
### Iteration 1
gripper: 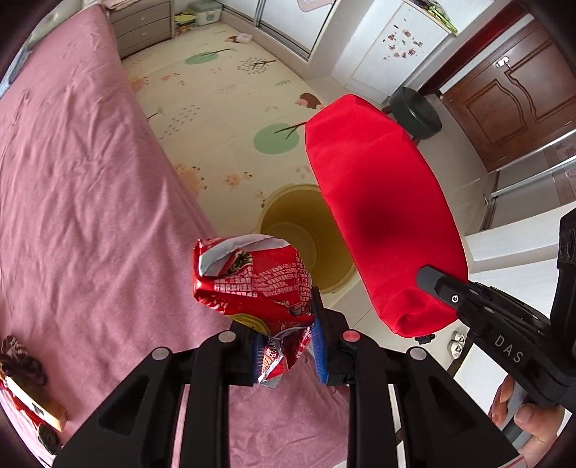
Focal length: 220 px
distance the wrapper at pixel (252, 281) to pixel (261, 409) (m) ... 0.218
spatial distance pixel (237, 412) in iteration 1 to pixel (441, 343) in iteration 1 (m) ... 1.241
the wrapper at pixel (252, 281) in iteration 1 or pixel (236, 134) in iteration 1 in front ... wrapper at pixel (252, 281) in iteration 1

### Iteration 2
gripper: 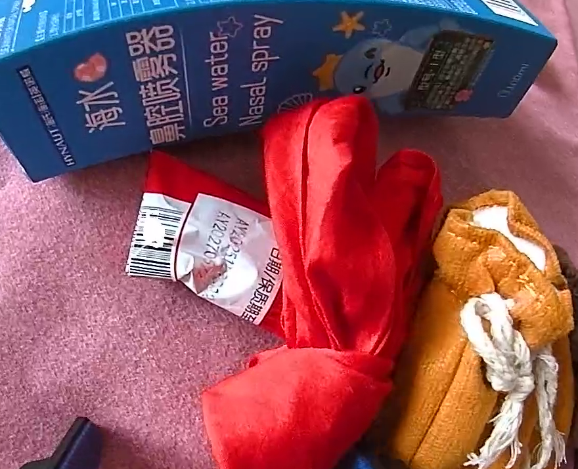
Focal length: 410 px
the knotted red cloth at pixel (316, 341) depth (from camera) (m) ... 0.087
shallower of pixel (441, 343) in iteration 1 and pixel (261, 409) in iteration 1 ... pixel (261, 409) in iteration 1

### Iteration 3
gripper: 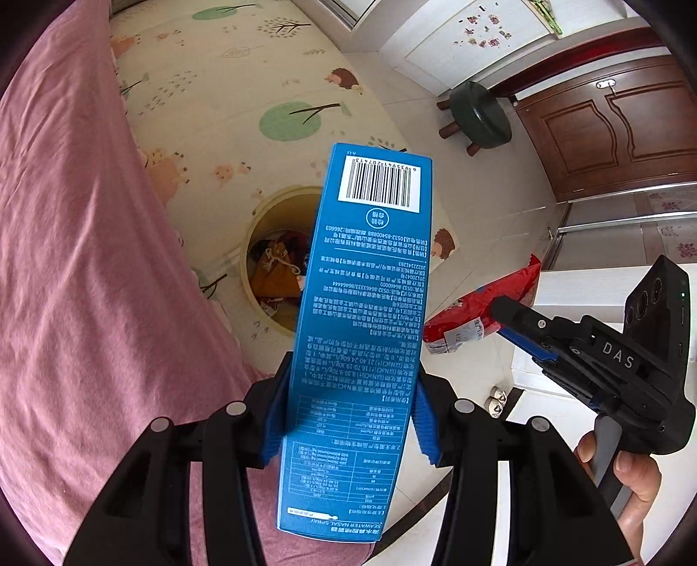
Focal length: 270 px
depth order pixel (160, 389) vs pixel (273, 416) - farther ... pixel (160, 389)

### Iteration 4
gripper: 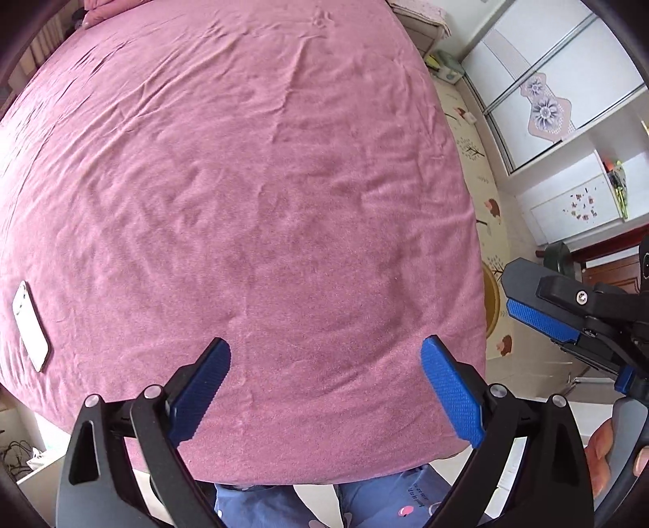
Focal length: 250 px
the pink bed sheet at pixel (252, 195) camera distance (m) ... 0.307
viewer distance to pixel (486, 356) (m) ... 0.963
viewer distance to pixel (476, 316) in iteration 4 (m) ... 0.351
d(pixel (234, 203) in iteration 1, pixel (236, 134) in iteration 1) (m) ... 0.312
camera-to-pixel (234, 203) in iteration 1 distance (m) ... 0.775
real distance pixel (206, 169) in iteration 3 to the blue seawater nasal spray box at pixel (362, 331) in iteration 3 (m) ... 0.721
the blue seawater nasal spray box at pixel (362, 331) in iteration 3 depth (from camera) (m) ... 0.096
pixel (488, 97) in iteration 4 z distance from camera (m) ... 1.136
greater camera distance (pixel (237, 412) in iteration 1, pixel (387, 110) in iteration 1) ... pixel (387, 110) in iteration 1
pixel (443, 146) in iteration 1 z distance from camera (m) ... 1.272
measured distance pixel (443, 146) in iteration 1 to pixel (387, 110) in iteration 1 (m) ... 0.594
